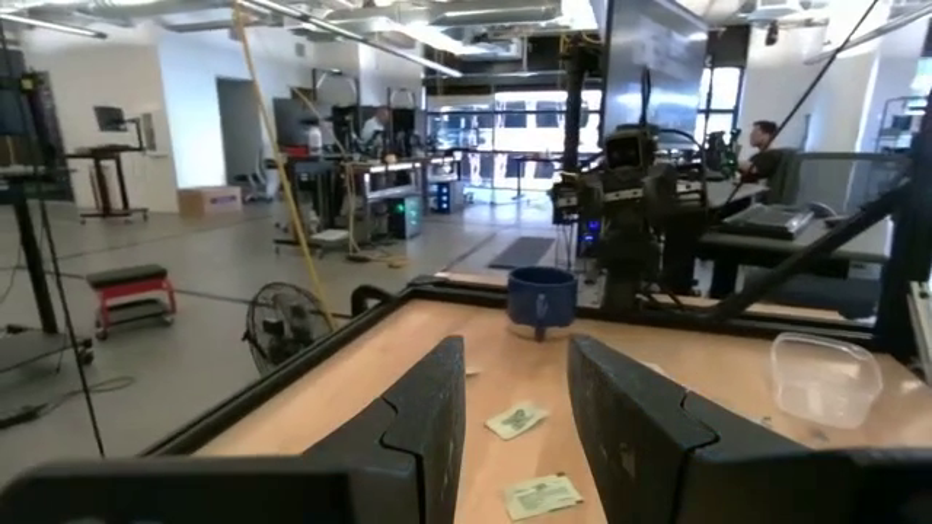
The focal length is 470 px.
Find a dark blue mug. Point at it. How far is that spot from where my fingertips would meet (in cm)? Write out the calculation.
Where the fingertips would meet: pixel (513, 349), depth ≈ 11.0 cm
Dark blue mug: pixel (542, 286), depth ≈ 65.4 cm
Ahead = object depth − fingertip depth = 65.4 − 11.0 = 54.4 cm
Right of the fingertips ≈ 9.0 cm
Down from the fingertips ≈ 0.8 cm
Straight-line distance = √(ahead² + right² + down²) = √(54.4² + 9.0² + 0.8²) = 55.1 cm
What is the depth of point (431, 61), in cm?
542.3
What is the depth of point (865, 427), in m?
0.477
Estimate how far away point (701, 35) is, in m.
1.596
